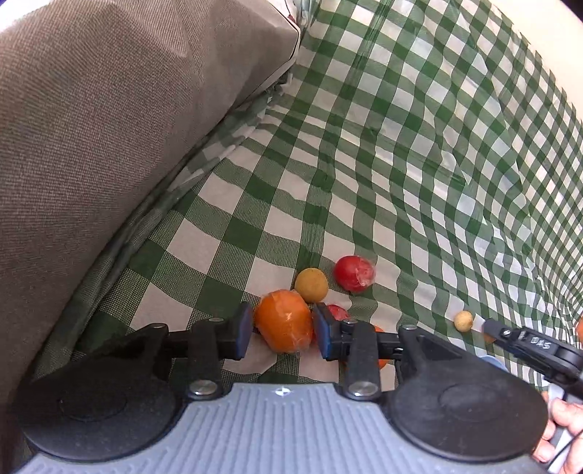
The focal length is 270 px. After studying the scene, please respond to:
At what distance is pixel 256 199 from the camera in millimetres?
243

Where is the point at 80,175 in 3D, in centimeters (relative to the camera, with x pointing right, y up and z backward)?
(-8.5, 2.8, -8.7)

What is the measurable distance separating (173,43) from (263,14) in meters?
0.15

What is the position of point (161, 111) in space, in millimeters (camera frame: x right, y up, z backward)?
(-65, 70, -121)

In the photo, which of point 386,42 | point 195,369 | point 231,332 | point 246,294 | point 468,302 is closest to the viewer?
point 195,369

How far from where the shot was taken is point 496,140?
0.39 metres

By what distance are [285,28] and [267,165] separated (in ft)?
0.51

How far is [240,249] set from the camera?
207mm

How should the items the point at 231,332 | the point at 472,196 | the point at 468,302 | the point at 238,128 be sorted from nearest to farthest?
the point at 231,332 → the point at 238,128 → the point at 468,302 → the point at 472,196

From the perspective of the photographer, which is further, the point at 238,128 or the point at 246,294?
the point at 238,128

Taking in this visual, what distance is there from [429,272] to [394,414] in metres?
0.30

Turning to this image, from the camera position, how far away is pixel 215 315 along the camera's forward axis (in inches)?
6.66

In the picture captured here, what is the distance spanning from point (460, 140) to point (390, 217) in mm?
259

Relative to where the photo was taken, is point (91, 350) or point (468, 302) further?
point (468, 302)

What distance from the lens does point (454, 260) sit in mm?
352

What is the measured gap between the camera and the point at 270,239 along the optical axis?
22.5 cm

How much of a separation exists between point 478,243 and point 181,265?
49.4cm

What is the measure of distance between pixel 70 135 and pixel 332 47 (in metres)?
0.43

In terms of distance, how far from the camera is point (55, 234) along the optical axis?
8.4 cm

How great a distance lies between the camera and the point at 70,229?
9.4 cm

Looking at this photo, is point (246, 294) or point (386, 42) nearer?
point (246, 294)

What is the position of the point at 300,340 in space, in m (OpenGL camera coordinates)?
(0.009, -0.057, -0.154)

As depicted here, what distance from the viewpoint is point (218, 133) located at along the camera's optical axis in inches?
10.18
